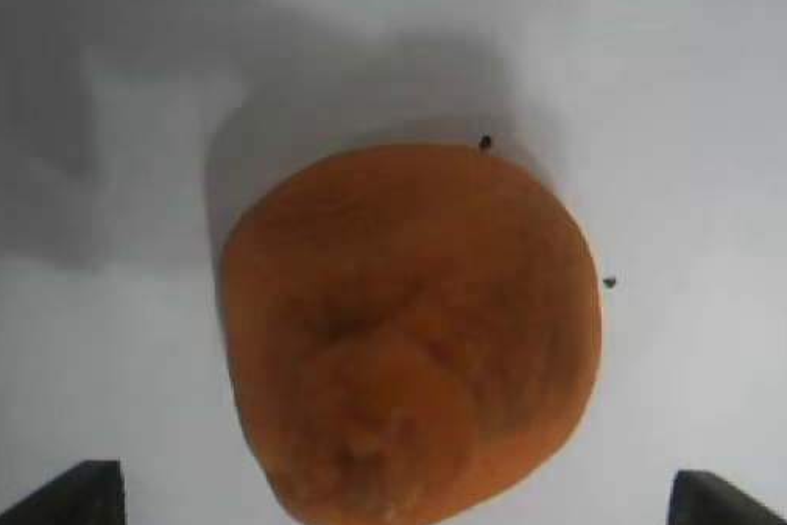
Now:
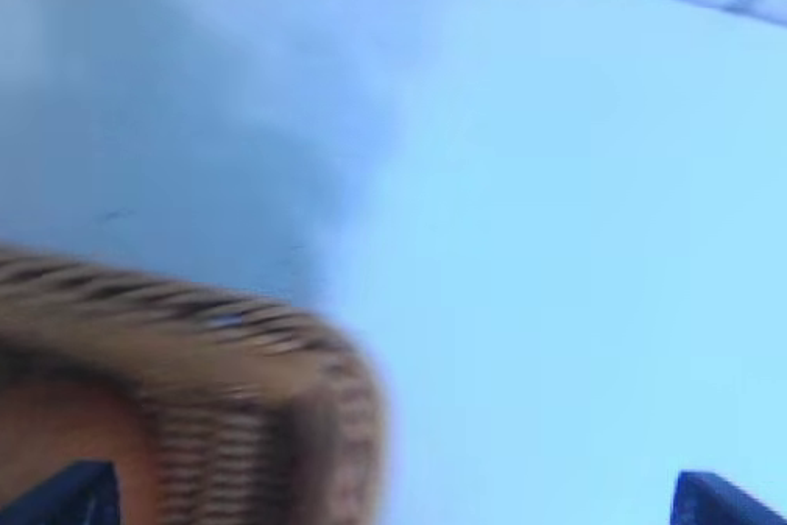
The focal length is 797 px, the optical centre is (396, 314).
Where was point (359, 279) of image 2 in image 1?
out of view
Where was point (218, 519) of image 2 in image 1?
out of view
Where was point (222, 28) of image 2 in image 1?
out of view
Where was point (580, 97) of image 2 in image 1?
out of view
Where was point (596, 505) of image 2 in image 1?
out of view
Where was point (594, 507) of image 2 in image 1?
out of view
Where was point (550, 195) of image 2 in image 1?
out of view
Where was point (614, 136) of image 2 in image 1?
out of view
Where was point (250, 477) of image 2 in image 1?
out of view
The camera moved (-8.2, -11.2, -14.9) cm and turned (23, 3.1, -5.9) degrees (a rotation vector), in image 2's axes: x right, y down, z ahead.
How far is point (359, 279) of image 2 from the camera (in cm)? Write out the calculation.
In image 1: out of view, so can't triangulate
Estimated depth ≈ 30.7 cm
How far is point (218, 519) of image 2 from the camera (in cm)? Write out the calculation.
In image 1: out of view, so can't triangulate
Estimated depth ≈ 29.2 cm
